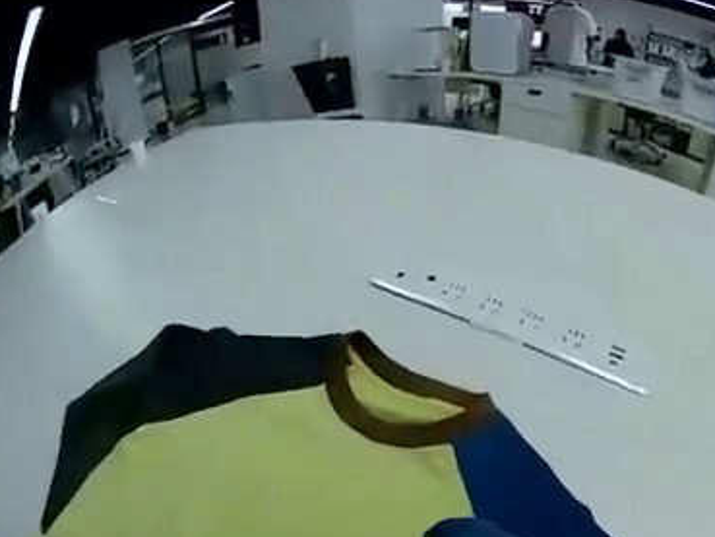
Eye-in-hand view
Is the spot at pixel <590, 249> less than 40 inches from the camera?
yes
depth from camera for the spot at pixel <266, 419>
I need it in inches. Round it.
12
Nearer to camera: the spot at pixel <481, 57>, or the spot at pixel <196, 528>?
spot at pixel <196, 528>
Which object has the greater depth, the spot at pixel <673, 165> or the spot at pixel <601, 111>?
spot at pixel <673, 165>
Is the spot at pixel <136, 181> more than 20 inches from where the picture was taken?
yes
